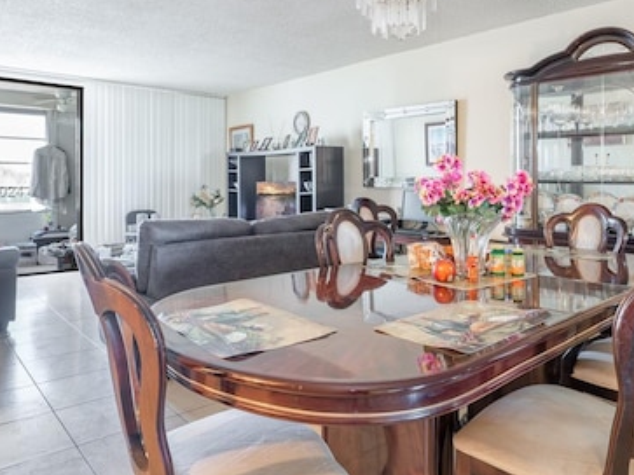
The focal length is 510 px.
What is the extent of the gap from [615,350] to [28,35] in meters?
5.23

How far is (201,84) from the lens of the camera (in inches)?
274

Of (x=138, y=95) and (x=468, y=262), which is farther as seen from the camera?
(x=138, y=95)

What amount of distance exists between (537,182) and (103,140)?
560 centimetres

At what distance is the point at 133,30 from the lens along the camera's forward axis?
4.44 m

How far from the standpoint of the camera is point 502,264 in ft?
6.88

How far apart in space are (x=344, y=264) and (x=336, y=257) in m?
0.09

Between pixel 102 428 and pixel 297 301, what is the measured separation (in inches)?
58.2

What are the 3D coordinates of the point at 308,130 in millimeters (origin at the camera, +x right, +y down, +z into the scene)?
(-90, -1351, 6260)

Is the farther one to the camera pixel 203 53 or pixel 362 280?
pixel 203 53

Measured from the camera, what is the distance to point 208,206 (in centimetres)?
736

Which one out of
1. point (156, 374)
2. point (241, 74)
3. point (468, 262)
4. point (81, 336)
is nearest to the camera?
point (156, 374)

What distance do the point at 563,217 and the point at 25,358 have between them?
12.0ft

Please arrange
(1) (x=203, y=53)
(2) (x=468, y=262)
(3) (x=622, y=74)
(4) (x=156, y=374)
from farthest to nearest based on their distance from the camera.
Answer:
(1) (x=203, y=53) > (3) (x=622, y=74) > (2) (x=468, y=262) > (4) (x=156, y=374)

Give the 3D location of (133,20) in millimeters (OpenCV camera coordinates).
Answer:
(-1481, -1785, 4141)

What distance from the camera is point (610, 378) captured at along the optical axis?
1787 millimetres

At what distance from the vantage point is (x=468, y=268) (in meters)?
2.04

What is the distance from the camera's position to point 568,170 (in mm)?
3636

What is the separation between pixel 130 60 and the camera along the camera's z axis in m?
5.56

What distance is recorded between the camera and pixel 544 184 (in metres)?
3.71

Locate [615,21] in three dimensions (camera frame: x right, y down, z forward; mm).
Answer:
(2179, -1571, 3413)

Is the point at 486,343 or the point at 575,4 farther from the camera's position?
the point at 575,4

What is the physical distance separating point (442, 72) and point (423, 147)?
29.2 inches
